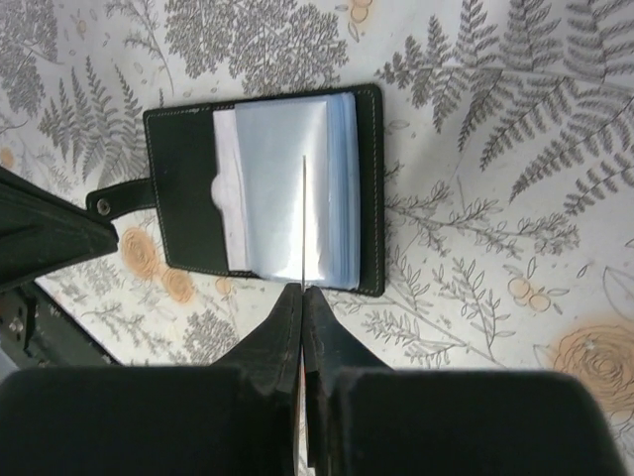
Input: Estimate the distance between the camera and pixel (553, 333). Round it. Use a full sentence.
Output: Measured from the camera, pixel (553, 333) is 0.19m away.
Input: Estimate the distance between the camera and pixel (541, 79). Round it. Use a full sentence.
Output: The camera sees pixel (541, 79) at a depth of 0.17m.
Input: Please estimate how far pixel (440, 133) lies from pixel (185, 172). Round it. Use a full sentence.
Output: The real-world distance between pixel (440, 133) and pixel (185, 172) is approximately 0.15m.
Input: From where the camera sits, does pixel (185, 172) lie nearer than pixel (543, 58)?
Output: No
Input: Depth estimate for pixel (440, 133), please. Round it. Use a full sentence.
Output: Along the camera's viewing axis, pixel (440, 133) is 0.19m out.
Input: From where this photo was taken, how far away is pixel (367, 83)? Round it. Use a full sentence.
Output: The range from the camera to pixel (367, 83) is 0.20m.
Input: Is the gap between the camera and pixel (628, 308) smaller than 0.24m?
Output: Yes
